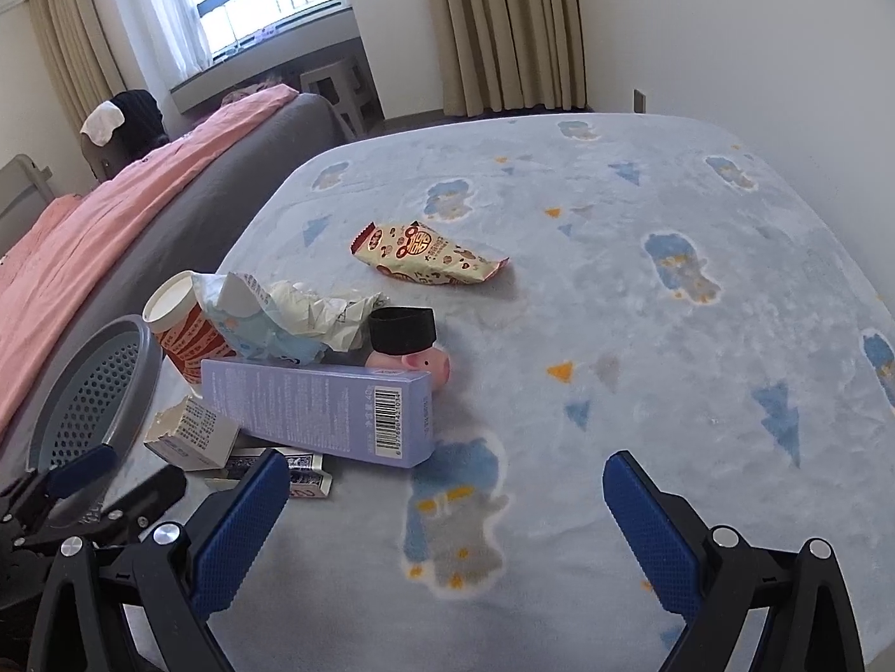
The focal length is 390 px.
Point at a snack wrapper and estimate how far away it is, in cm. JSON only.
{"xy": [427, 251], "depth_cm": 28.0}
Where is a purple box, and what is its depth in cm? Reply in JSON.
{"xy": [320, 411], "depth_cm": 19.1}
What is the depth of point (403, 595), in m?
0.158
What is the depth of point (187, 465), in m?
0.199
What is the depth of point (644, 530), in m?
0.080
